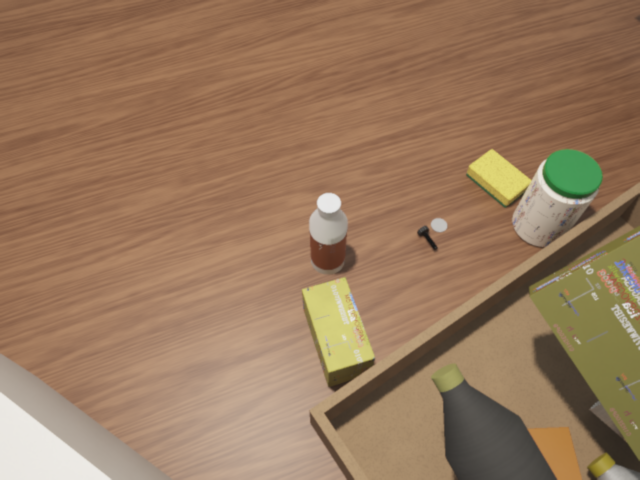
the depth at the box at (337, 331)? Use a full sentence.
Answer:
In camera coordinates, the box at (337, 331) has a depth of 0.715 m.
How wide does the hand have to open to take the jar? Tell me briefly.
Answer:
The jar is roughly 0.083 m across.
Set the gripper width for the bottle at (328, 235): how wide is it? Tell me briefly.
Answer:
Measured across, the bottle at (328, 235) comes to 0.049 m.
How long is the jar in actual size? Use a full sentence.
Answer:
The span of the jar along its longest direction is 0.152 m.
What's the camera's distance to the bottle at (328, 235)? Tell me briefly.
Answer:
The depth of the bottle at (328, 235) is 0.737 m.
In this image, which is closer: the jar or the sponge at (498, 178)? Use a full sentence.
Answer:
Of the jar and the sponge at (498, 178), the one in front from the camera's view is the jar.
